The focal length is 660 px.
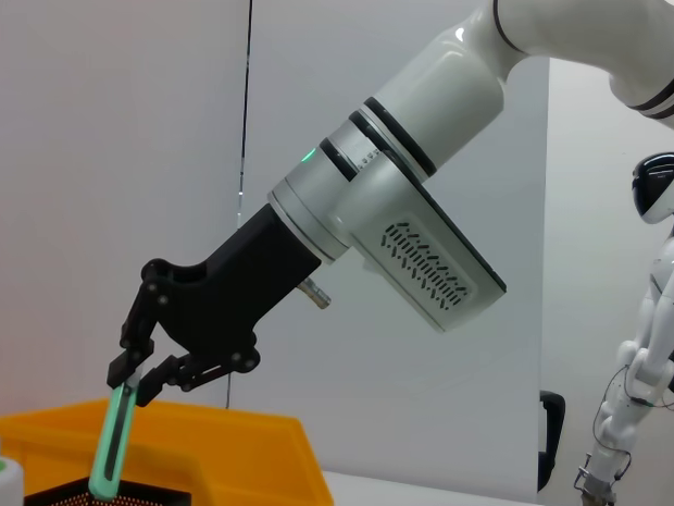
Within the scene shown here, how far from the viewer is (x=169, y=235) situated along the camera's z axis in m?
0.752

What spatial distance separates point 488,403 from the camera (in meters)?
0.772

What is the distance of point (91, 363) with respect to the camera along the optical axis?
64.5cm

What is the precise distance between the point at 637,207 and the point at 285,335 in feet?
4.628

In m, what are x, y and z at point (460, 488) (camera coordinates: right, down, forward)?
(0.143, 0.272, 0.773)

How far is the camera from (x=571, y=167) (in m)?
2.416

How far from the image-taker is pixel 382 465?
0.803 meters

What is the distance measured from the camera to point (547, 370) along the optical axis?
2383mm

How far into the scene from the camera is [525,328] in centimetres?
76.7

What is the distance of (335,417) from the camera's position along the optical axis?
0.826 metres

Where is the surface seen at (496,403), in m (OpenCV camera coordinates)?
(0.184, 0.174, 0.770)

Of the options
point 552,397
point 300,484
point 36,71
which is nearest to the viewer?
point 300,484

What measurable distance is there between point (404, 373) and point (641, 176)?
4.540 feet

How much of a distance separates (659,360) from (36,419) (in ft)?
5.077

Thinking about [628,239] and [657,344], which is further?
[628,239]

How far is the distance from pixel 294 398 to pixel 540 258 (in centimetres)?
34.9

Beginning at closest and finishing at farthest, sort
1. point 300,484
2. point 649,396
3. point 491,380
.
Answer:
1. point 300,484
2. point 491,380
3. point 649,396

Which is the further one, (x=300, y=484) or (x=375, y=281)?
(x=375, y=281)

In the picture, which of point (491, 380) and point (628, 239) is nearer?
point (491, 380)

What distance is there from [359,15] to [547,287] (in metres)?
1.763

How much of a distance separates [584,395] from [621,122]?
97.6 centimetres

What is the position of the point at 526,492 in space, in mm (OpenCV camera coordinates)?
(214, 270, 754)

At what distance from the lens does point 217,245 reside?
84.8 cm
